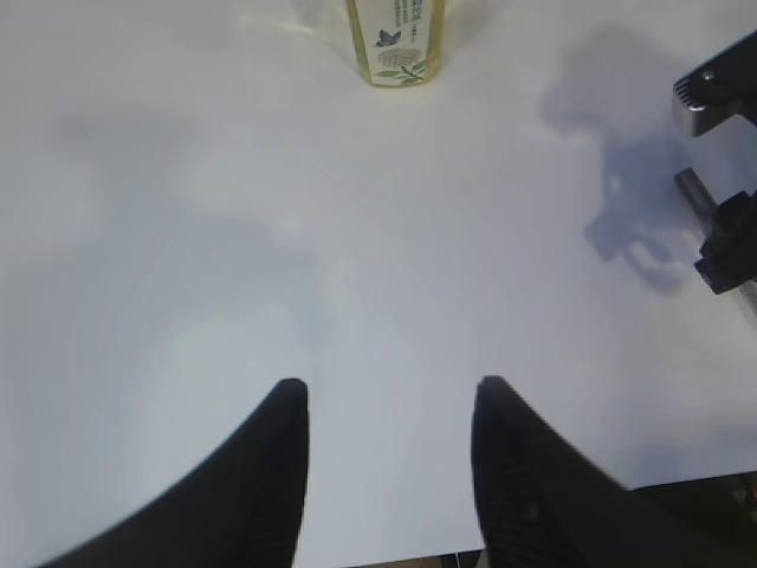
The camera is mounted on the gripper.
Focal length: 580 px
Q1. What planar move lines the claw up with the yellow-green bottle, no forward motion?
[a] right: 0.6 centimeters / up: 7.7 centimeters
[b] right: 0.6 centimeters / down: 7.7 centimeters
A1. [a] right: 0.6 centimeters / up: 7.7 centimeters

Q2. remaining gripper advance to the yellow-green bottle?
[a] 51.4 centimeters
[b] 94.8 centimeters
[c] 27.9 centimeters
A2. [c] 27.9 centimeters

